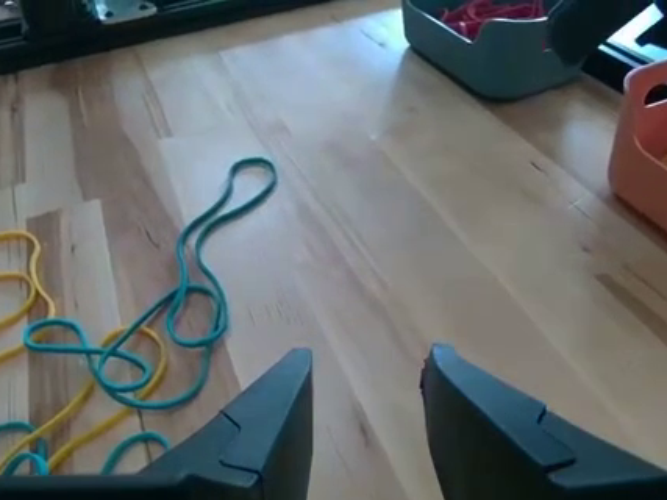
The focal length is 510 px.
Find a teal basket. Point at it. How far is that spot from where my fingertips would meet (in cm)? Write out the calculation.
Where the fingertips would meet: pixel (376, 367), depth ≈ 10.9 cm
Teal basket: pixel (506, 64), depth ≈ 33.6 cm
Ahead = object depth - fingertip depth = 33.6 - 10.9 = 22.7 cm
Right of the fingertips ≈ 10.9 cm
Down from the fingertips ≈ -16.3 cm
Distance = sqrt(ahead^2 + right^2 + down^2) = sqrt(22.7^2 + 10.9^2 + (-16.3)^2) = 30.0 cm
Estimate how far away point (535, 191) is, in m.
0.294
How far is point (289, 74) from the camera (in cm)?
40.9
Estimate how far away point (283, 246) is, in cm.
27.5
